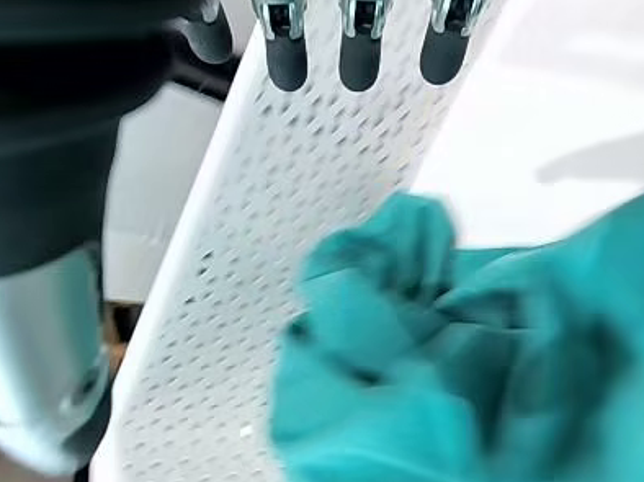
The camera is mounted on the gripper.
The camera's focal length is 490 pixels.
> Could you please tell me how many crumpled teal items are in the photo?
Just one.
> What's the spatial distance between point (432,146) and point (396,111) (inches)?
1.6
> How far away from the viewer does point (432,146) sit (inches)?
12.0
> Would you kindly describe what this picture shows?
A crumpled teal cloth lies in front of a white surface patterned with small holes, with dark-tipped gripper fingers at the top and a blurry black and white object on the left.
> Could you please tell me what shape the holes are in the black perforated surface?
The perforated surface is white, not black; its holes look like small slots.
